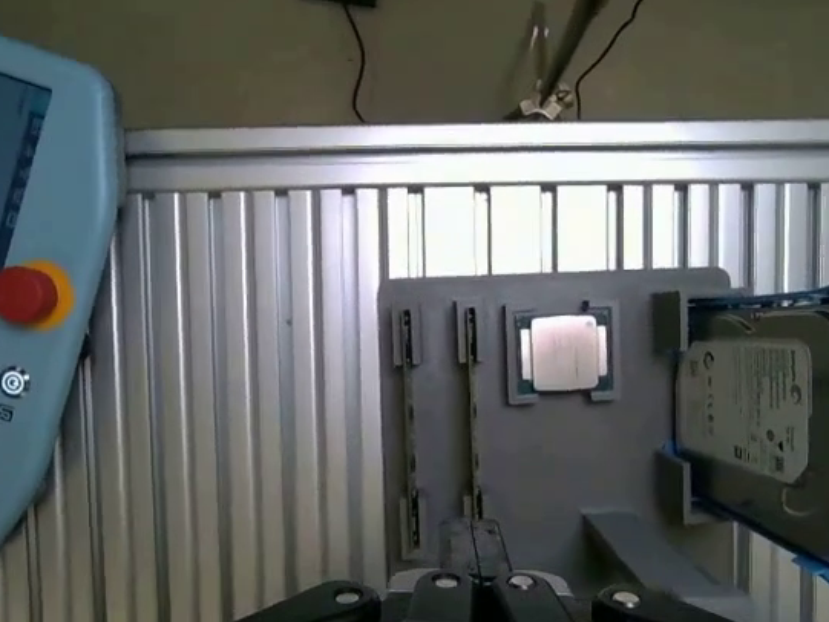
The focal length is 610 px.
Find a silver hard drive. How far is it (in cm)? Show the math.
Location: (773, 423)
Edges: (771, 306), (784, 544)
Size in pixels = √((784 − 771)² + (544 − 306)²) = 238 px
Real size ≈ 10.2 cm
Depth = focal length × real size ÷ size in pixels = 610 × 10.2 ÷ 238 = 26.1 cm
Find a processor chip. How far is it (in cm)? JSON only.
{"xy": [563, 356], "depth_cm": 34.2}
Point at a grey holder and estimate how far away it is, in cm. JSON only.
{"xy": [635, 446], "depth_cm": 35.8}
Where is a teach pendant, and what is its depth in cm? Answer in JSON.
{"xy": [6, 293], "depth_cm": 29.8}
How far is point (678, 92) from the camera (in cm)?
117.6
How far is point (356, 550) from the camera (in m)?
0.370
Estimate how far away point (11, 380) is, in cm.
32.3
